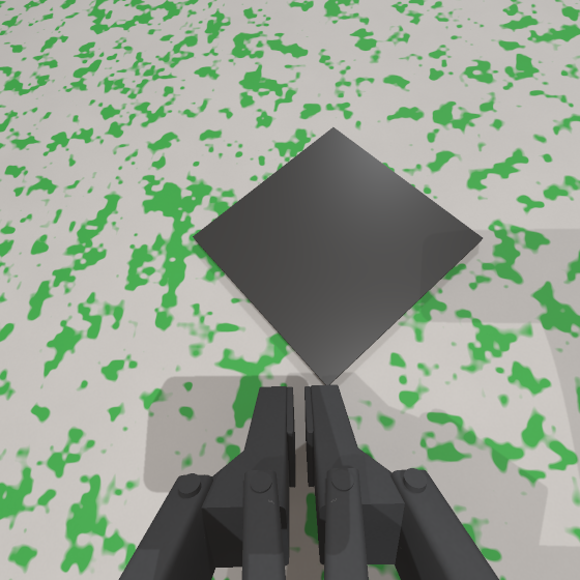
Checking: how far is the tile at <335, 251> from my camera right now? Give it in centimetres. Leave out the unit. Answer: 13.2
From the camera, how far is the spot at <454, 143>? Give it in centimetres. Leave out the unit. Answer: 14.9
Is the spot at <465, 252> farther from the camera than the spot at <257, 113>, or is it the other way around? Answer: spot at <257, 113>
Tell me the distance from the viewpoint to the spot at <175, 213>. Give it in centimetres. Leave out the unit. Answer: 15.0
